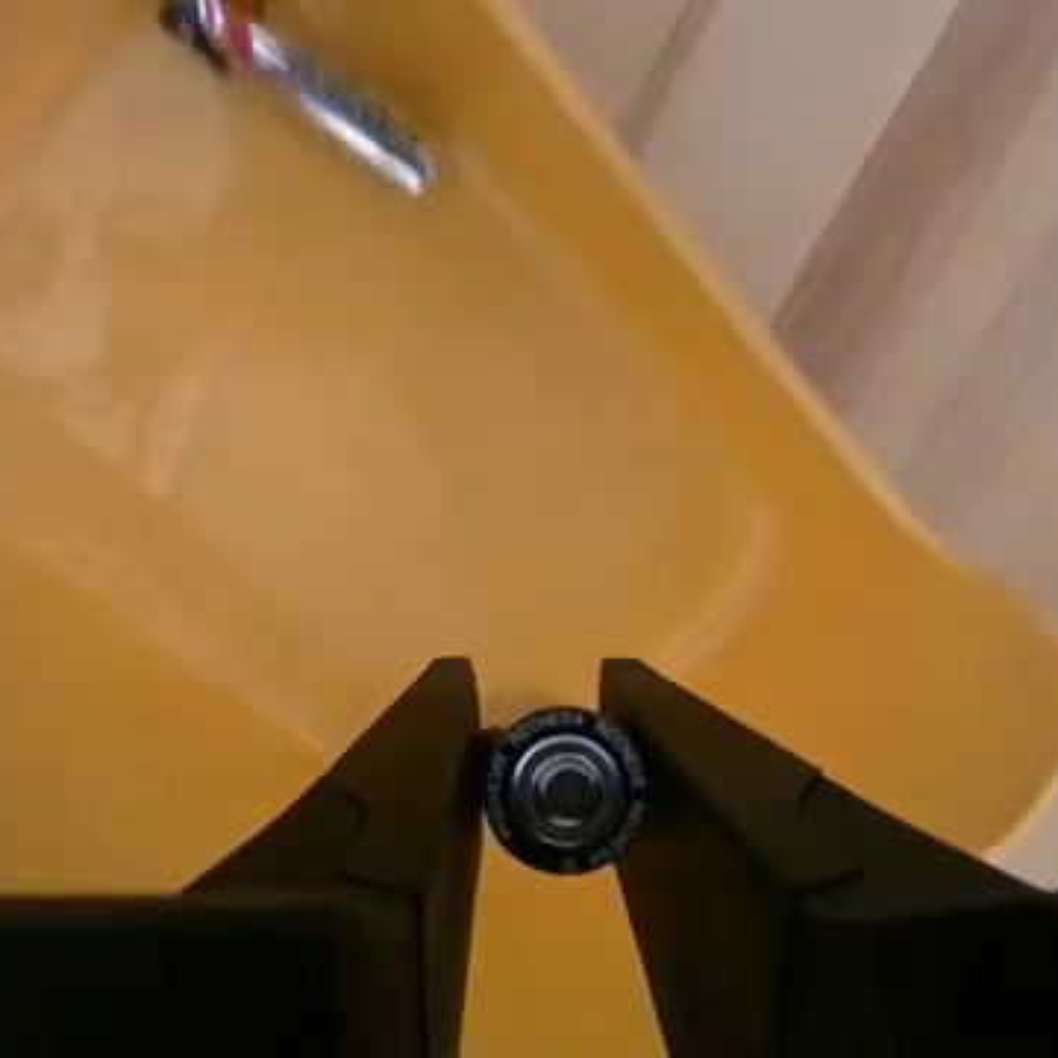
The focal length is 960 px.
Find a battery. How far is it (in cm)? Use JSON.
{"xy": [559, 792], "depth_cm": 8.3}
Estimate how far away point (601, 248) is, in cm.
18.5
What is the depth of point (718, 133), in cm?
18.2
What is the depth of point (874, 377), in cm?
21.0
